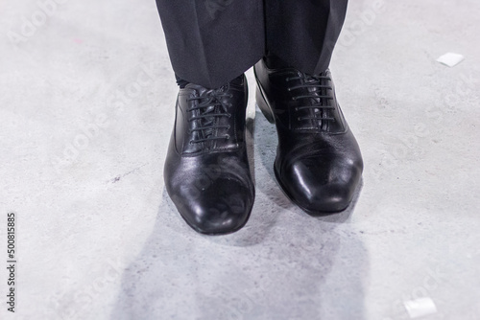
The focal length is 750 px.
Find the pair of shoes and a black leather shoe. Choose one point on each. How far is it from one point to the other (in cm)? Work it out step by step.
Pair of shoes: pixel (224, 149), depth ≈ 88.2 cm
Black leather shoe: pixel (211, 159), depth ≈ 87.1 cm
Gap across the image ≈ 1.8 cm
Depth gap = 88.2 - 87.1 = 1.1 cm
Straight-line distance = √(gap across the image² + depth gap²) = √(1.8² + 1.1²) = 2.1 cm
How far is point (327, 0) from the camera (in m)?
0.809
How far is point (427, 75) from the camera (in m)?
1.085
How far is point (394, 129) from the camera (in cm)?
98.6
